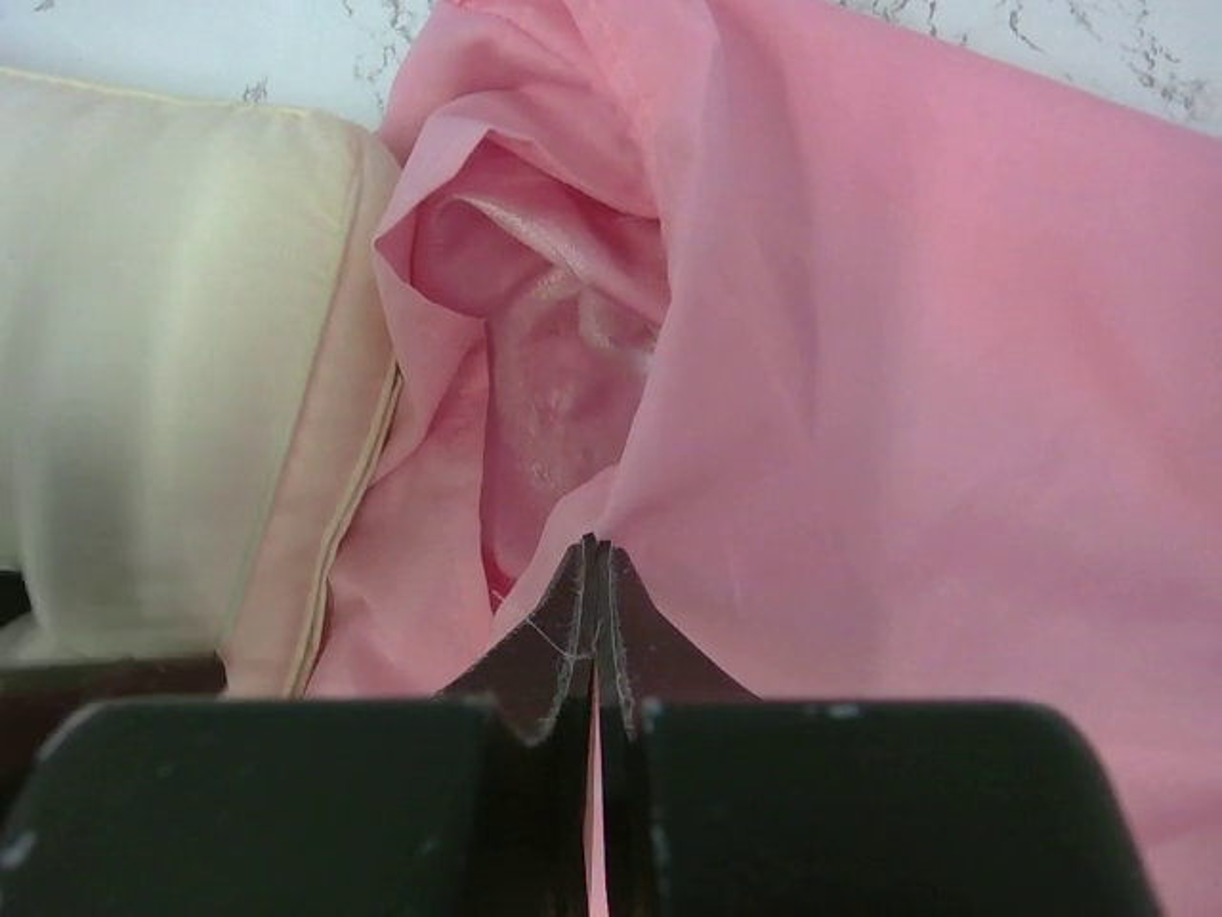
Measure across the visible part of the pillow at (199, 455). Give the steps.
Physical size ≈ 17.1 cm
Endpoints: (199, 102), (199, 650)
Size in pixels = 650 - 102 = 548 px
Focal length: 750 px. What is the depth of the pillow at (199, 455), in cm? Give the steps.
Depth = focal length * physical size / size in pixels = 750 * 17.1 / 548 = 23.4 cm
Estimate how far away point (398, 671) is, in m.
0.23
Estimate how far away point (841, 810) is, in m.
0.03
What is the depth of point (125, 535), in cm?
21.6
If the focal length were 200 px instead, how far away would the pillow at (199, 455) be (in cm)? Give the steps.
Depth = focal length * physical size / size in pixels = 200 * 17.1 / 548 = 6.2 cm
